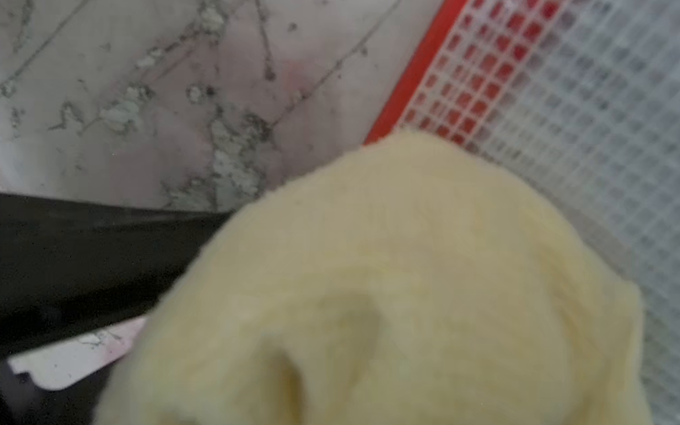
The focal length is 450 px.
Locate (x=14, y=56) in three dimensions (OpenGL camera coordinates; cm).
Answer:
(-8.8, 4.0, -12.8)

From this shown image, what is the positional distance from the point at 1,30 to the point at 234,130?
7.7 centimetres

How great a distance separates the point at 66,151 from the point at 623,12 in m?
0.141

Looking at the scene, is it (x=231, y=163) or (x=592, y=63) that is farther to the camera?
(x=231, y=163)

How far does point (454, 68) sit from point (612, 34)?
0.079 ft

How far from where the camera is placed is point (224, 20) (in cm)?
9.0

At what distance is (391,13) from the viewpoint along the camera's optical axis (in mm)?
74

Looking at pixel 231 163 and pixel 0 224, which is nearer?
pixel 0 224

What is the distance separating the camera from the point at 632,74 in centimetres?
6.1

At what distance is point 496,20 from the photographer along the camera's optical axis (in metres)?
0.066

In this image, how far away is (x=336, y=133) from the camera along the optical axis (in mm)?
90

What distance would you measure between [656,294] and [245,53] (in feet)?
0.284

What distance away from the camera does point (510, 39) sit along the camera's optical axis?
0.067 m

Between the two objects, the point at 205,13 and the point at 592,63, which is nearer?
the point at 592,63

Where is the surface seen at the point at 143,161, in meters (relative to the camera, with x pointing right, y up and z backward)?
(-0.050, 0.013, -0.121)

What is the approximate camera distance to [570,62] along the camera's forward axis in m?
0.064

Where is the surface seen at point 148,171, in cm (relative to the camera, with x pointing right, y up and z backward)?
(-4.9, 1.1, -12.2)

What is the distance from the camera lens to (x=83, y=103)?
0.123m

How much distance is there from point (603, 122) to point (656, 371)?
0.045 metres

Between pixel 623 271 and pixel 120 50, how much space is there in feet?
0.376

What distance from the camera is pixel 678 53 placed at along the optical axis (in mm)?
57
